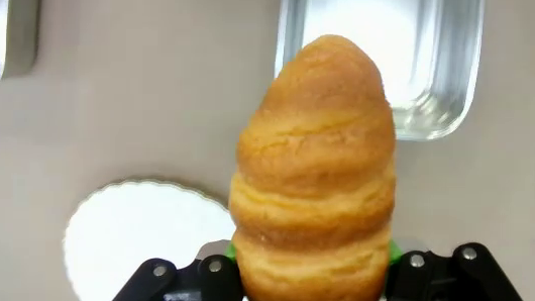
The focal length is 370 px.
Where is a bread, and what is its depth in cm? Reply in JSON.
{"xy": [313, 193], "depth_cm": 9.2}
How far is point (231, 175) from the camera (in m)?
0.284
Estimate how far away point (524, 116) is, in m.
0.269
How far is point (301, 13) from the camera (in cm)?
25.3
